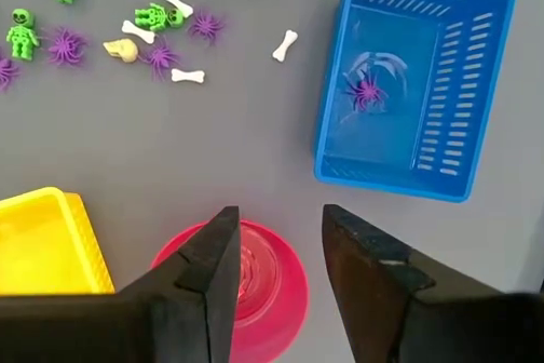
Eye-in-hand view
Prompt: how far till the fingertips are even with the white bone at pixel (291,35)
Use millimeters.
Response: 194 mm.

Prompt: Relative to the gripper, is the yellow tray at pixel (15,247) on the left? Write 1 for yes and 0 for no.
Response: 1

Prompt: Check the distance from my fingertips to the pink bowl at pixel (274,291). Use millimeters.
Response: 202 mm.

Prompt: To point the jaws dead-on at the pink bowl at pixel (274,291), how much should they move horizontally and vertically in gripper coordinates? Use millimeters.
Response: 13 mm to the right; 144 mm down.

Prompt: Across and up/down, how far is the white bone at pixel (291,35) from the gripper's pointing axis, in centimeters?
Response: 2.5 cm to the right; 5.6 cm up.

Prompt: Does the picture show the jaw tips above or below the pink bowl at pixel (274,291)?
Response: Above.

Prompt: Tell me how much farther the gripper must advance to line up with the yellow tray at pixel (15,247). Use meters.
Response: 0.139 m.

